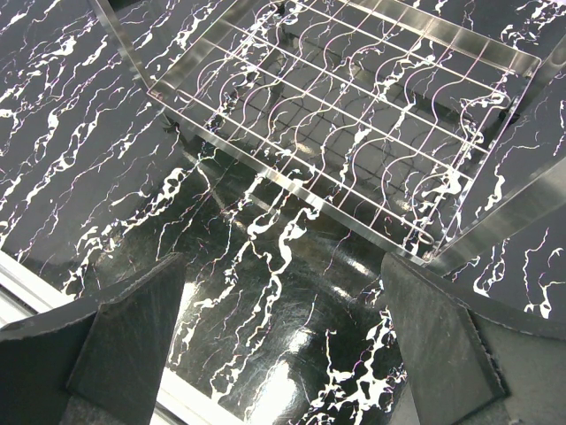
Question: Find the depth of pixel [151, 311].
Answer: Approximately 0.112 meters

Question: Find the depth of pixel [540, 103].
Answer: Approximately 0.455 meters

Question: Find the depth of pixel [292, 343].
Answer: Approximately 0.370 meters

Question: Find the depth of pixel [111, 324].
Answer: Approximately 0.087 meters

